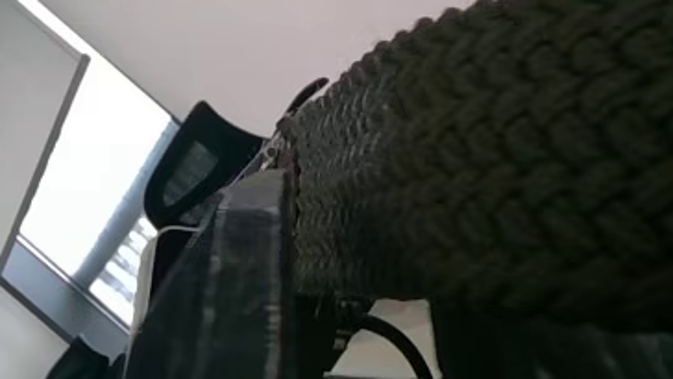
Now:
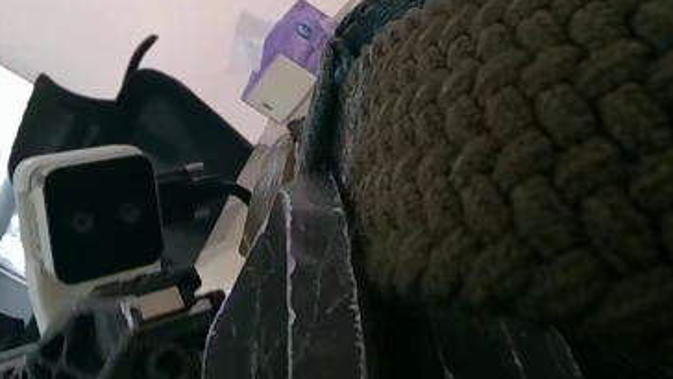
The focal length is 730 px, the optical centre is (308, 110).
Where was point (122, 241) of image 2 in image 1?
hidden
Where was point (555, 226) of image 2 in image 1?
on the gripper
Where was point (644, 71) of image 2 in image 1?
on the gripper
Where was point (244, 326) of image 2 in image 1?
on the gripper
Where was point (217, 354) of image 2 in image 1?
on the gripper
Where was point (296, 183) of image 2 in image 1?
on the gripper
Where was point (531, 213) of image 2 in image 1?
on the gripper
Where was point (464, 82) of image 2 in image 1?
on the gripper
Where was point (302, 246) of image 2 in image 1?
on the gripper
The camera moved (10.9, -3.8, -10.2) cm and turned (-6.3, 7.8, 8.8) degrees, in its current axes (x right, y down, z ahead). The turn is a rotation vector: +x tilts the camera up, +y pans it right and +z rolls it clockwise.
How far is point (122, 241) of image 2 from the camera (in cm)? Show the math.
In image 1: hidden, so can't triangulate
Estimated depth ≈ 25.2 cm
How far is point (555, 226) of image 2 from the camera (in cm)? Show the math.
In image 1: it moves with the camera, so can't triangulate
Estimated depth ≈ 5.5 cm
